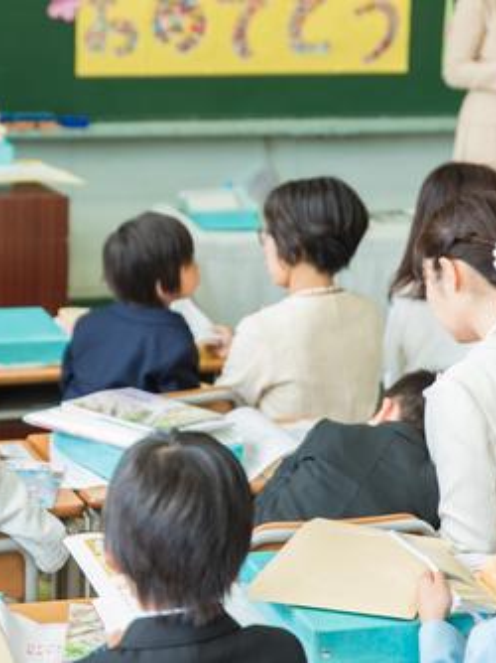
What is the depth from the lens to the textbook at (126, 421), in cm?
515.9
